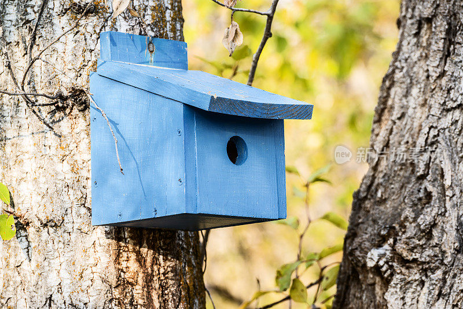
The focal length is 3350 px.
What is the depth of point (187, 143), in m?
4.539
